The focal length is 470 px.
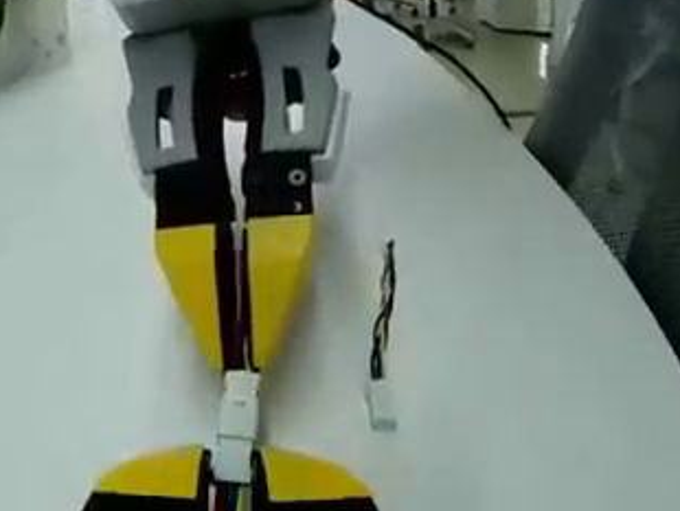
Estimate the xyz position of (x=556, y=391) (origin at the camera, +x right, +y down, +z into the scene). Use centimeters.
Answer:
(8.8, 5.3, 16.4)

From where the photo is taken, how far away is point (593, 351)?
0.580ft

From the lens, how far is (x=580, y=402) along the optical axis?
0.523 ft

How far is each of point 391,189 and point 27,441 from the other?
223 millimetres

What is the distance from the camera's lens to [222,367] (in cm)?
13.5

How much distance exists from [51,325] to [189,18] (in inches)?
5.95

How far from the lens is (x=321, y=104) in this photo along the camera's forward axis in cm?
15.1

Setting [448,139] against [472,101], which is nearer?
[448,139]

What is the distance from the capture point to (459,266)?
217 millimetres

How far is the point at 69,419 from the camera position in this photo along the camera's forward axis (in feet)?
0.49

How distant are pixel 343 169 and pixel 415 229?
6.8 cm

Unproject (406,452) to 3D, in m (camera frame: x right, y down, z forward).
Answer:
(0.025, 0.067, 0.149)

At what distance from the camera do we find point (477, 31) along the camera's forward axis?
331.0 centimetres

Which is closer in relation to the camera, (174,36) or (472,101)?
(174,36)

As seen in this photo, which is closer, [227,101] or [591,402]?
[591,402]

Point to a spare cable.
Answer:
(384, 330)

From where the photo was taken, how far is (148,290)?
203mm

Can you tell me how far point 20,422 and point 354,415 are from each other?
13.2cm
